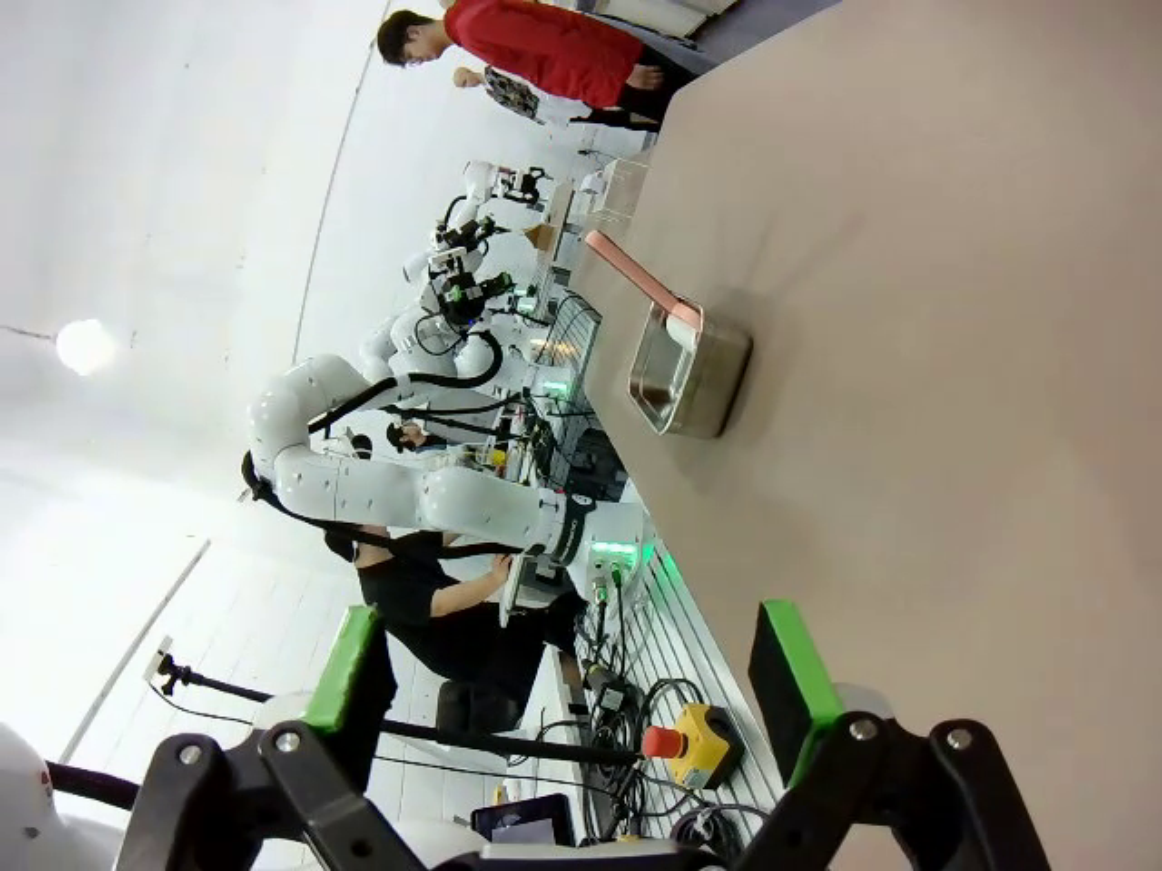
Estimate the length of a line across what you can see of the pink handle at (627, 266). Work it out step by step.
Actual size ≈ 13.9 cm
Edge pixels: (587, 234), (700, 326)
Size in the image = √((700 − 587)² + (326 − 234)²) = 146 px
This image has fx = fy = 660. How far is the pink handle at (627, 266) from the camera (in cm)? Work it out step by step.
Depth = focal length × actual size / size in the image = 660 × 13.9 / 146 = 62.8 cm
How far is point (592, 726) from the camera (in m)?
1.098
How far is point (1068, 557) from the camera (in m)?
0.232
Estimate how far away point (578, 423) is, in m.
2.284
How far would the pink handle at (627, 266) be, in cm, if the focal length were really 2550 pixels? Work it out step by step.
Depth = focal length × actual size / size in the image = 2550 × 13.9 / 146 = 242.8 cm
